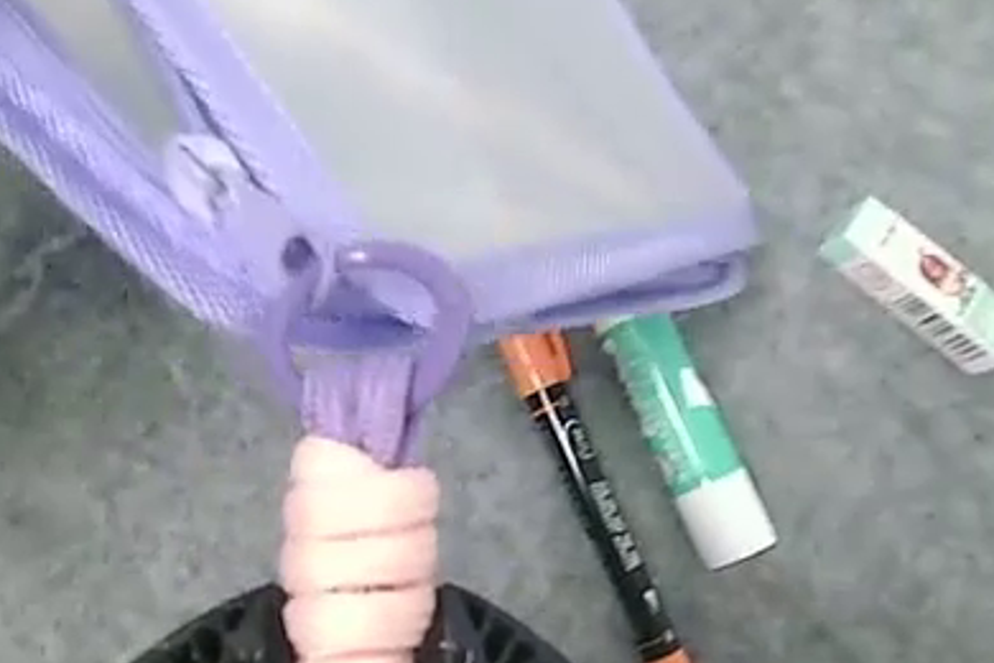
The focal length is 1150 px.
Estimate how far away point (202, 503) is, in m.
0.28
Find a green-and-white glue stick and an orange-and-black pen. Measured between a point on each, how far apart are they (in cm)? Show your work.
Green-and-white glue stick: at (714, 498), depth ≈ 29.3 cm
Orange-and-black pen: at (541, 360), depth ≈ 29.7 cm
Offset across the image ≈ 5.6 cm
Depth offset = 29.7 - 29.3 = 0.4 cm
Distance = √(offset across the image² + depth offset²) = √(5.6² + 0.4²) = 5.6 cm
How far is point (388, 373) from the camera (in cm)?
12.6
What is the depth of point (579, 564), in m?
0.30
